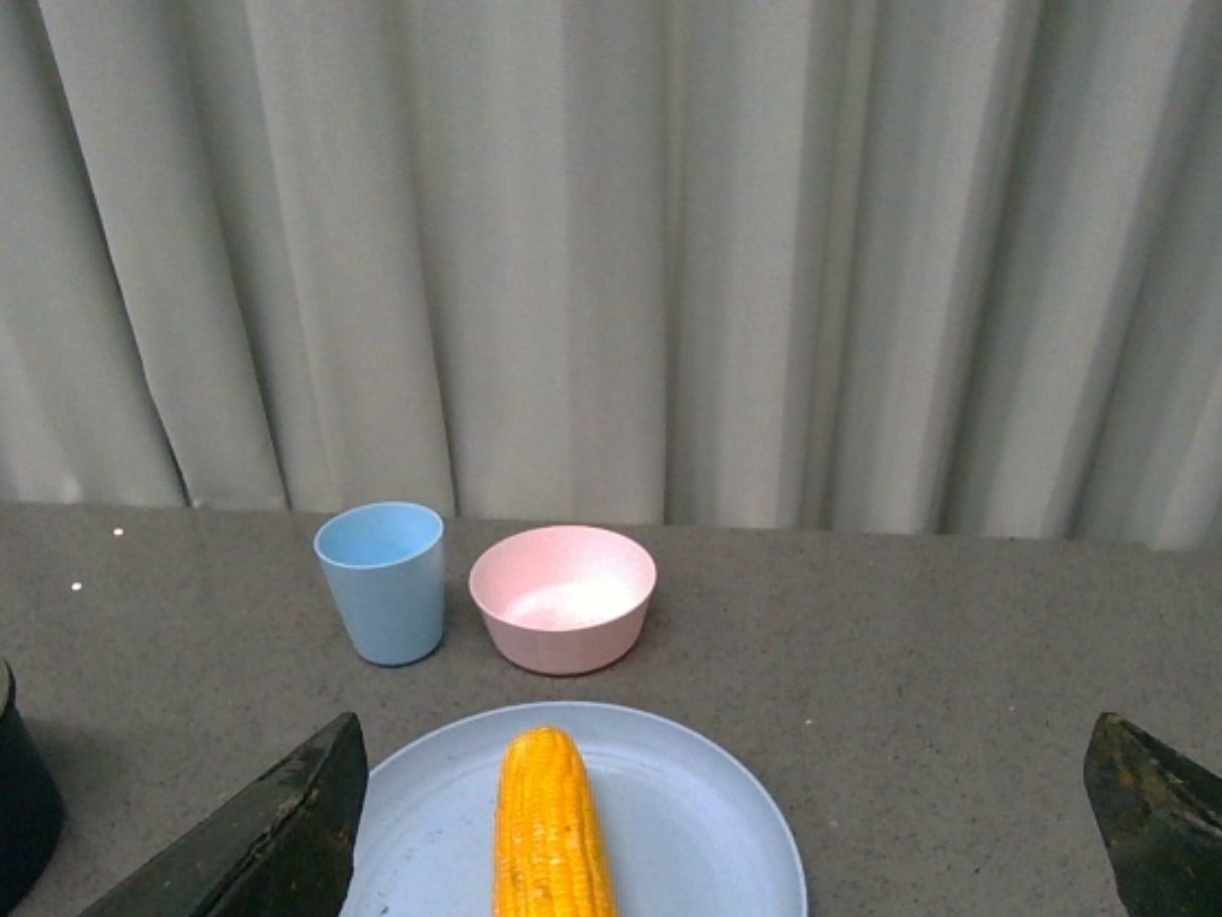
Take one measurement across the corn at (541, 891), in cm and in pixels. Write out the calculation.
Real size ≈ 4.8 cm
Endpoints: (495, 891), (612, 891)
Size in pixels = 612 − 495 = 117 px
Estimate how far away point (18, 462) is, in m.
0.729
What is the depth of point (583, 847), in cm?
37.5
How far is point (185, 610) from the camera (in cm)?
61.1
